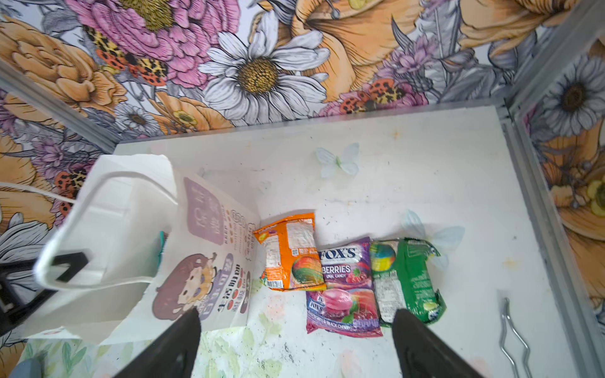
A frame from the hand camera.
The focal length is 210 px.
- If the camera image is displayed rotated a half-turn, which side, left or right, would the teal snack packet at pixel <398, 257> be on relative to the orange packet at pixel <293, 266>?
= left
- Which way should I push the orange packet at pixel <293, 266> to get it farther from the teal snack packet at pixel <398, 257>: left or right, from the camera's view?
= left
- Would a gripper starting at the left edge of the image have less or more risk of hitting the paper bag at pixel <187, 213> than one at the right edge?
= more
